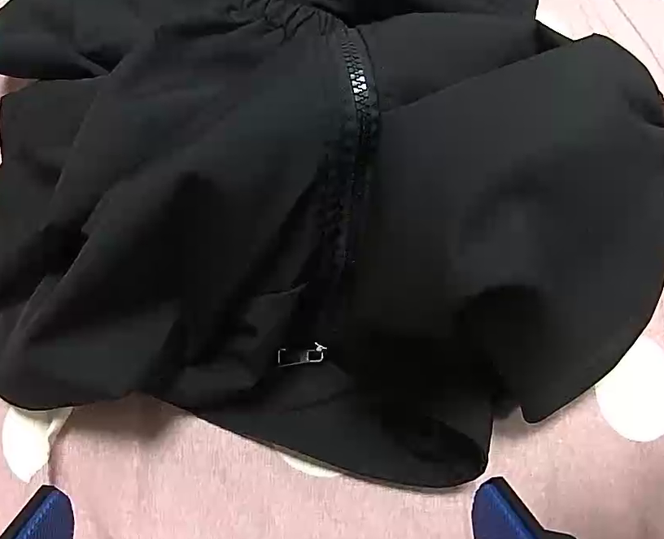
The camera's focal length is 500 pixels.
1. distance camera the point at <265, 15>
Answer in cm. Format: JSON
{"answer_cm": 31.5}
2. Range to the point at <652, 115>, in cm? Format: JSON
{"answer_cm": 21.5}
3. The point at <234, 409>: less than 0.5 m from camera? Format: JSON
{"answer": true}
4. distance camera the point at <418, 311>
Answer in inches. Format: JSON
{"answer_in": 6.9}
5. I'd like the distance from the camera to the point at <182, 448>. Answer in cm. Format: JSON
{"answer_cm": 25.0}
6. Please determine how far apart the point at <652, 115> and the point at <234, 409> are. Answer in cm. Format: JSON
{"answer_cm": 27.5}
